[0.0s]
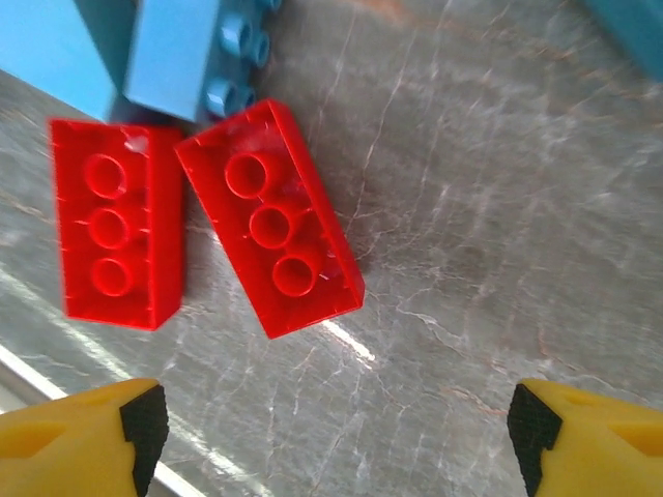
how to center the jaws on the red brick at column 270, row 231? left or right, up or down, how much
The offset is 20 millimetres left and 23 millimetres up.

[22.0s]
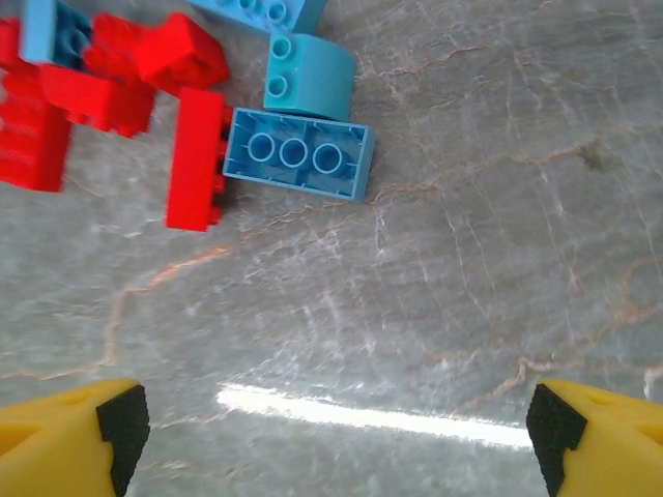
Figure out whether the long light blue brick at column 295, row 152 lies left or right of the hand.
Looks like left.

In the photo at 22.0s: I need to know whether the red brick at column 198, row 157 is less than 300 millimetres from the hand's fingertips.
Yes

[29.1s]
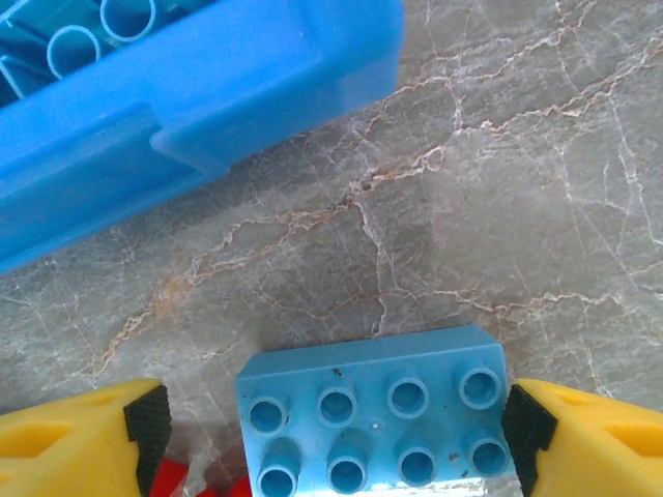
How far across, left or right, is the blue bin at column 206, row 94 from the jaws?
Best guess: 20 millimetres left.

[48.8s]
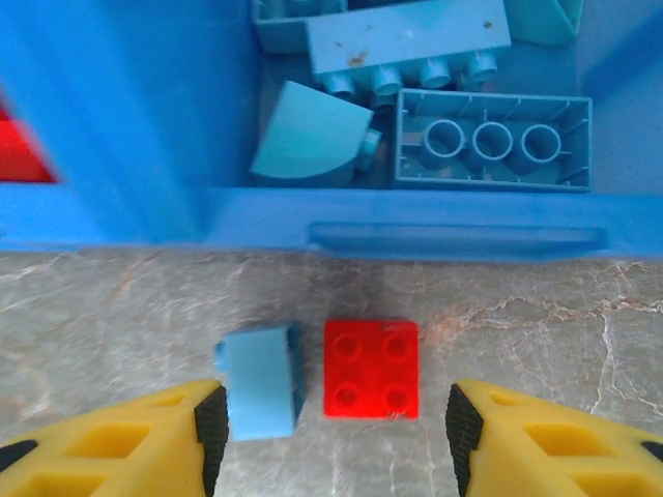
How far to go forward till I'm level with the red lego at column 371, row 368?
Approx. 33 millimetres.

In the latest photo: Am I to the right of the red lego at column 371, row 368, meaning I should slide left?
No

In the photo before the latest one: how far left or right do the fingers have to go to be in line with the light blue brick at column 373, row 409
Should be 9 millimetres right.

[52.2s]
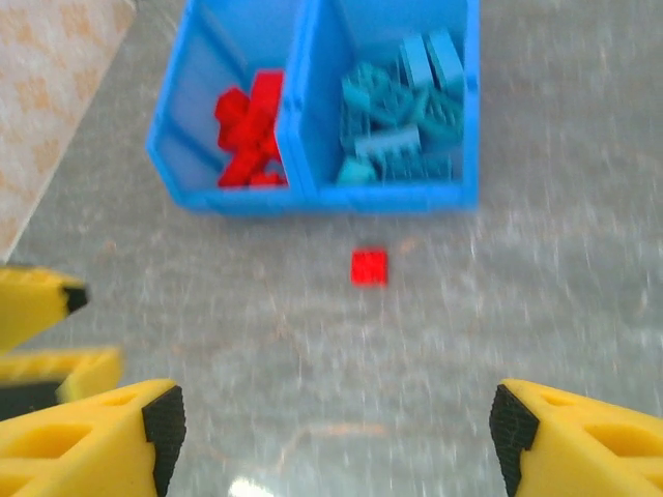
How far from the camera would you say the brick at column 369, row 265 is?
About 381 millimetres from the camera.

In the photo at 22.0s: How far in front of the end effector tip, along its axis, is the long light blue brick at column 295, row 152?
About 118 millimetres.

